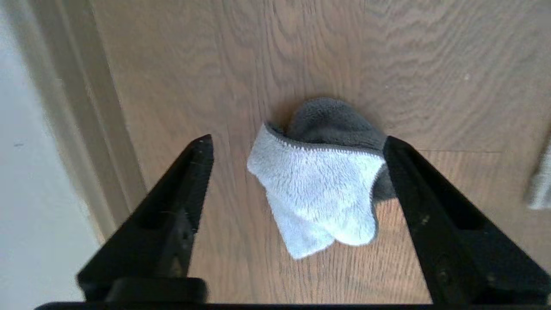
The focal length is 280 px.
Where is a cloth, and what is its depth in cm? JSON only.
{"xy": [316, 165], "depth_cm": 20.3}
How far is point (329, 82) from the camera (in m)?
0.238
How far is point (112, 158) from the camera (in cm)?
28.8
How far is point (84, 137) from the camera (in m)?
0.257
